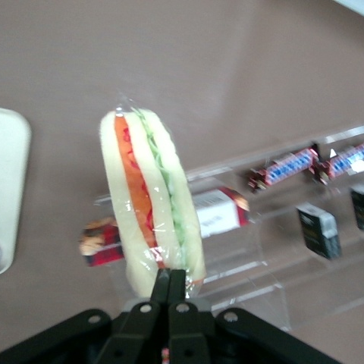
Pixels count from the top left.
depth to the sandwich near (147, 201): 174 mm
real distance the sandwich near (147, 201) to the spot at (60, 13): 416 mm
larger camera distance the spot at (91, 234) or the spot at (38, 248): The spot at (38, 248)
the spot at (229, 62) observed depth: 499 mm
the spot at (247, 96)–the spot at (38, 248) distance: 442 mm
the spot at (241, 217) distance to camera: 424 mm
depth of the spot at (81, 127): 477 mm
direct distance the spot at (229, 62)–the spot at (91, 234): 358 mm
